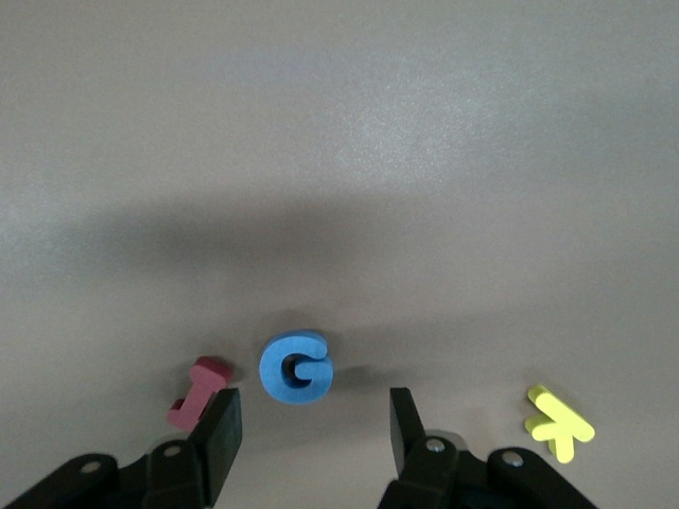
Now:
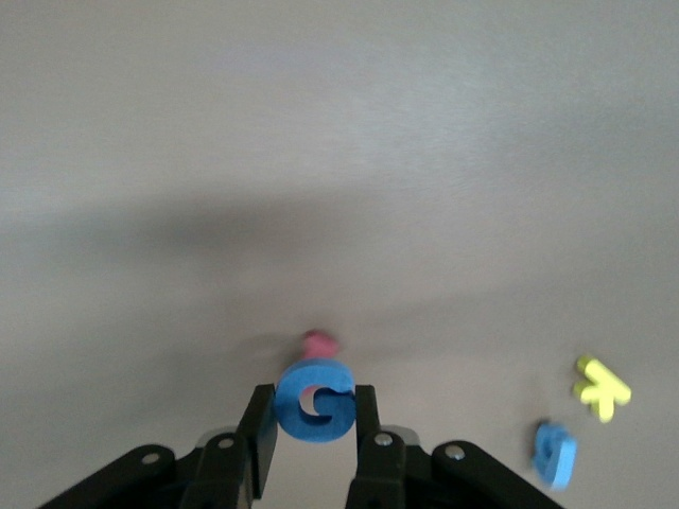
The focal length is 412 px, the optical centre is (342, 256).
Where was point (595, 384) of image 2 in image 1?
[552, 420]
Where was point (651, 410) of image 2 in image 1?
[620, 450]
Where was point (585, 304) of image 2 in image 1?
[535, 329]
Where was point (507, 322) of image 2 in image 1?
[444, 350]
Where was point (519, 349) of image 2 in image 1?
[460, 380]
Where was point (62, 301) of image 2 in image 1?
out of view
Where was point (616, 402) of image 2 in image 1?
[577, 442]
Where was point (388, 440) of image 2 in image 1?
on the gripper
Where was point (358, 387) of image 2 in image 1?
on the gripper
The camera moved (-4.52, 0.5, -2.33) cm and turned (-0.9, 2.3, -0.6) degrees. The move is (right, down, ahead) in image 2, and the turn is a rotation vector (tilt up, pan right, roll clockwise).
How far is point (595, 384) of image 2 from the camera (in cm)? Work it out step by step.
In image 1: (552, 420)
Lens distortion: small
Corrected for the turn = (552, 420) rotated by (0.9, -2.3, 0.6) degrees = (529, 412)
Parallax in x = 529 - 595 = -66 px
Pixels from centre = 529 - 342 = 187 px
Depth = (focal length * move right - pixels from centre * move ahead) / parallax = (412 * (-4.52) - 187 * (-2.33)) / (-66) = (-1862.24 - (-435.71)) / (-66) = -1426.53 / (-66) = 21.6 cm
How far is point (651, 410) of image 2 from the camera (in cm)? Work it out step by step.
In image 1: (620, 450)
Lens distortion: small
Corrected for the turn = (620, 450) rotated by (0.9, -2.3, 0.6) degrees = (593, 440)
Parallax in x = 593 - 651 = -58 px
Pixels from centre = 593 - 342 = 251 px
Depth = (focal length * move right - pixels from centre * move ahead) / parallax = (412 * (-4.52) - 251 * (-2.33)) / (-58) = (-1862.24 - (-584.83)) / (-58) = -1277.41 / (-58) = 22.0 cm
